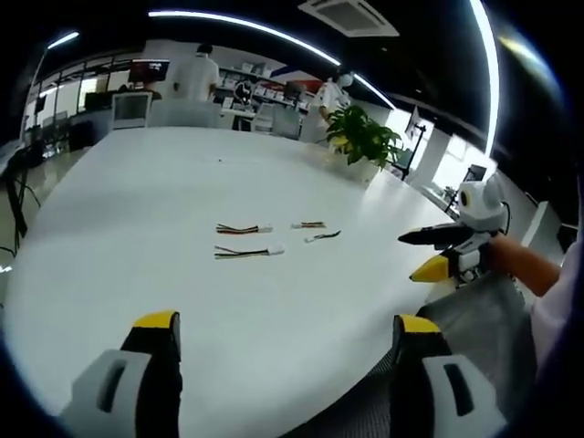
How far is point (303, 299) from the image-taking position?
0.226 m

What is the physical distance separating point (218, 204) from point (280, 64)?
5.641m

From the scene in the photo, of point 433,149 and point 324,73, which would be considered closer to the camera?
point 433,149

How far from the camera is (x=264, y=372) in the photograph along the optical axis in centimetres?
13.8

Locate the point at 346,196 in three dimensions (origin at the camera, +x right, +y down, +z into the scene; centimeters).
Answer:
(17.5, -9.4, 59.3)

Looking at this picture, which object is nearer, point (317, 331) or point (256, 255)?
point (317, 331)

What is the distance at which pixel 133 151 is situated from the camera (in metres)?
0.436

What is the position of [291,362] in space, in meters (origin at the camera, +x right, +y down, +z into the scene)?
(0.000, 0.132, 0.154)

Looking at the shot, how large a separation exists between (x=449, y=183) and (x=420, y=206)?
3890 mm

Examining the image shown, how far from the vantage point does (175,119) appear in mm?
858

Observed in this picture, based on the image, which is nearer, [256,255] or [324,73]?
[256,255]

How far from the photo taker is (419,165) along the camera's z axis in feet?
13.127

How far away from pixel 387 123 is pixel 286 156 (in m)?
5.236

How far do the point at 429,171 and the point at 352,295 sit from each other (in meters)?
5.084

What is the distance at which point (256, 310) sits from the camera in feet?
0.636

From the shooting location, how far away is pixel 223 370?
0.127 meters

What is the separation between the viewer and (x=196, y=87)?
6.031 ft
